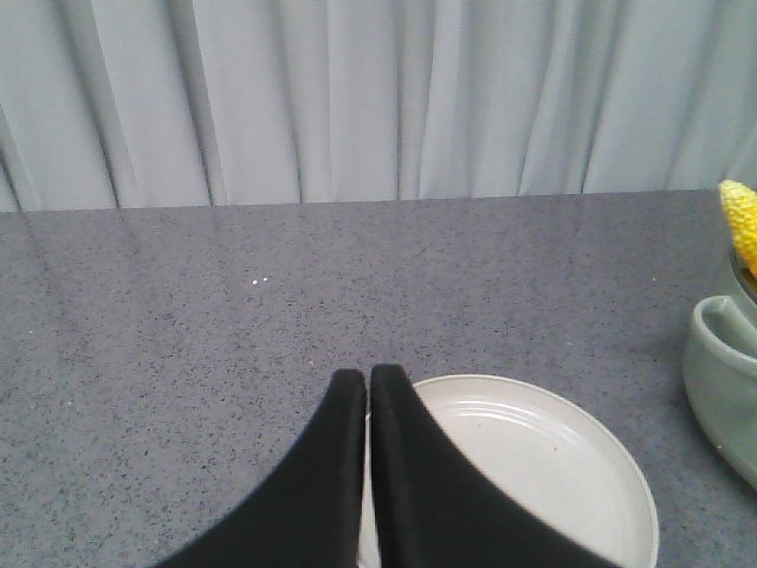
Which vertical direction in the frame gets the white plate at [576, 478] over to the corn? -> up
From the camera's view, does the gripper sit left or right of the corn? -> left
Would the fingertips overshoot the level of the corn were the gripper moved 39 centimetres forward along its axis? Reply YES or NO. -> YES
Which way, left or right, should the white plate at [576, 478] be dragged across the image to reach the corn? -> right
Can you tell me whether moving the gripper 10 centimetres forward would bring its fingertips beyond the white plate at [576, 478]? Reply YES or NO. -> NO
